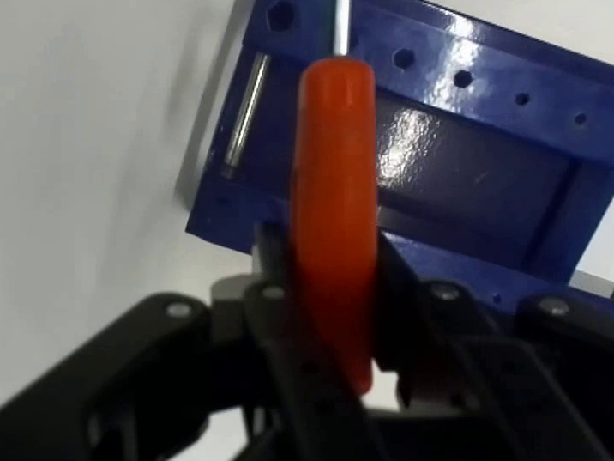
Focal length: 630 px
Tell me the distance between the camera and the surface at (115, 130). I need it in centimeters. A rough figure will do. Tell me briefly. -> The surface at (115, 130) is at a depth of 30 cm.
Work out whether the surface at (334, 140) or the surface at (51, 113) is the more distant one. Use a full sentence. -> Of the surface at (334, 140) and the surface at (51, 113), the more remote from the camera is the surface at (51, 113).
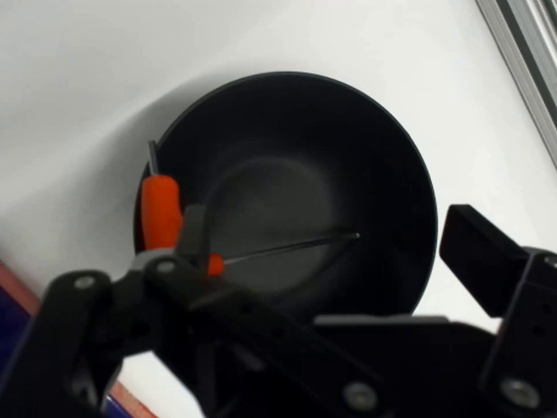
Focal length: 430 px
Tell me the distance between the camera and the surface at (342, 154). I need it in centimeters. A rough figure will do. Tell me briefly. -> The surface at (342, 154) is at a depth of 33 cm.
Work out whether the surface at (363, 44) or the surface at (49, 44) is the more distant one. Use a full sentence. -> Of the surface at (363, 44) and the surface at (49, 44), the more remote from the camera is the surface at (363, 44).
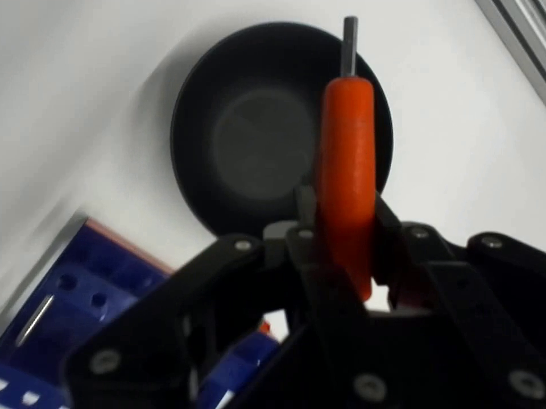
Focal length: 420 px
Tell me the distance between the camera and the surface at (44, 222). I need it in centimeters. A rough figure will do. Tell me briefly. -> The surface at (44, 222) is at a depth of 33 cm.
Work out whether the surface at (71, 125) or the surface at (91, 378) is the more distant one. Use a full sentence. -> Of the surface at (71, 125) and the surface at (91, 378), the more remote from the camera is the surface at (71, 125).
